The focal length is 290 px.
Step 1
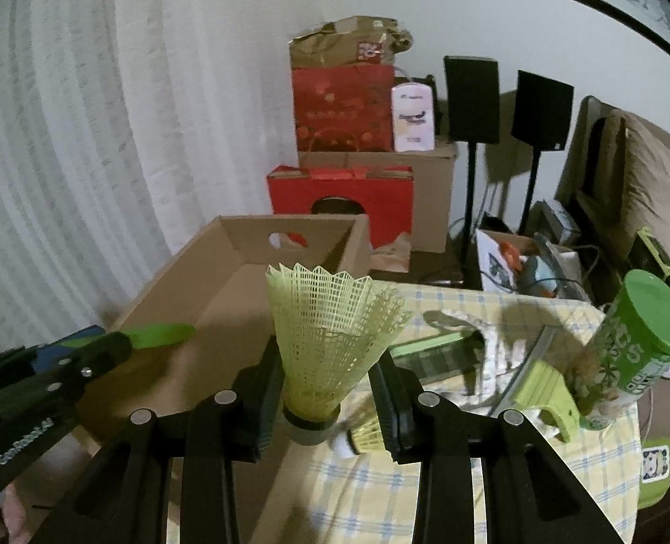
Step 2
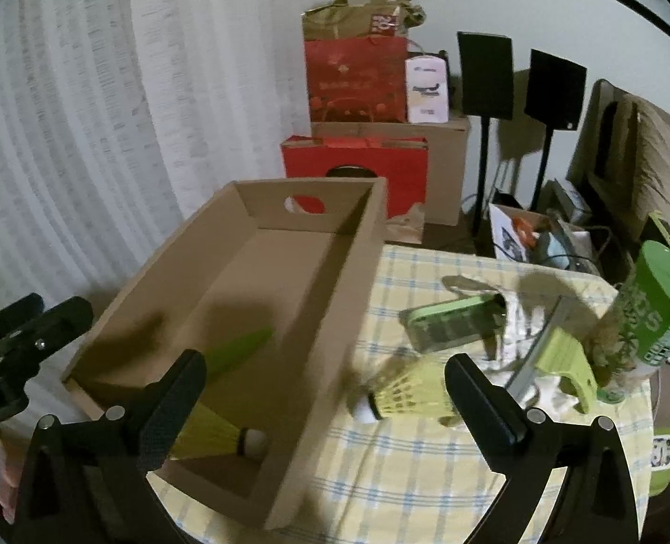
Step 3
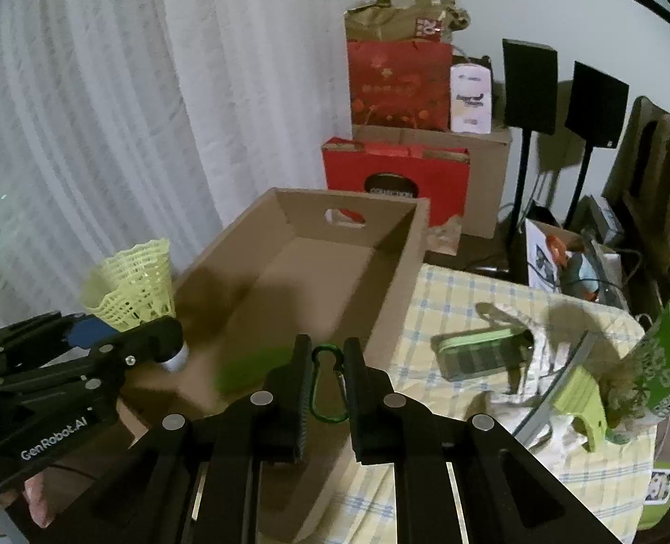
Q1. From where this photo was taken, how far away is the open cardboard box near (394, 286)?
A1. 23.8 cm

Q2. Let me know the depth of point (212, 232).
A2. 40.3 cm

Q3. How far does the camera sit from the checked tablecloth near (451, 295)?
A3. 33.8 cm

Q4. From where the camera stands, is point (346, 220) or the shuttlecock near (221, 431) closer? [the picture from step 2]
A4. the shuttlecock near (221, 431)

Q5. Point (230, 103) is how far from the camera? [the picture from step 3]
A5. 30.2 cm

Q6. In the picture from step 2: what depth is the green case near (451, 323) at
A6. 26.5 cm

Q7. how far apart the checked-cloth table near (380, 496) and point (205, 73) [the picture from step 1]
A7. 55.6 cm

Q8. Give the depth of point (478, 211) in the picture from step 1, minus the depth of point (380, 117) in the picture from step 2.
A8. 41.5 cm

